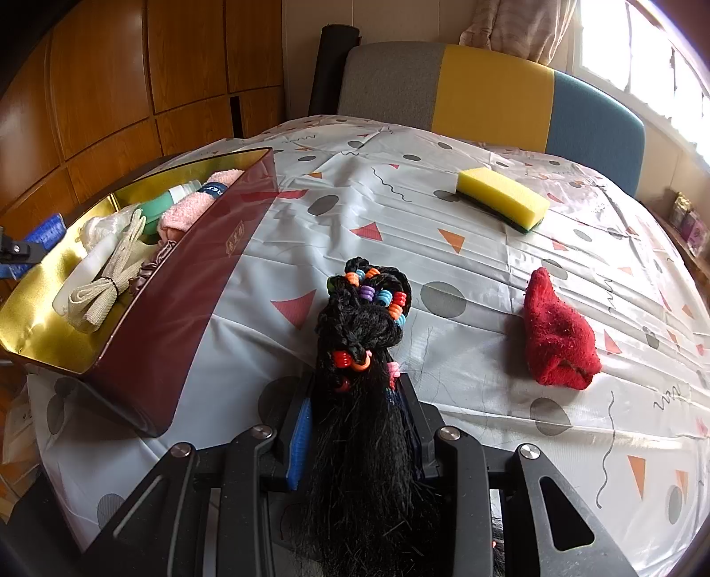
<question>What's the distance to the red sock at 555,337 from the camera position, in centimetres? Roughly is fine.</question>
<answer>That's 11 cm.</answer>
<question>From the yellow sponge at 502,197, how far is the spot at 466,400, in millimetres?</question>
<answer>My estimate is 227 mm.</answer>
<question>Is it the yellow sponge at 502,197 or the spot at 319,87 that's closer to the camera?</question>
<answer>Going with the yellow sponge at 502,197.</answer>
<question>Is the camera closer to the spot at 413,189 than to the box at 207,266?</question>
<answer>No.</answer>
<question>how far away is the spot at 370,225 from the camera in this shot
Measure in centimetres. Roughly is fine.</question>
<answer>I'd say 22 cm.</answer>
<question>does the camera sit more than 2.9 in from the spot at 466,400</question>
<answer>Yes.</answer>
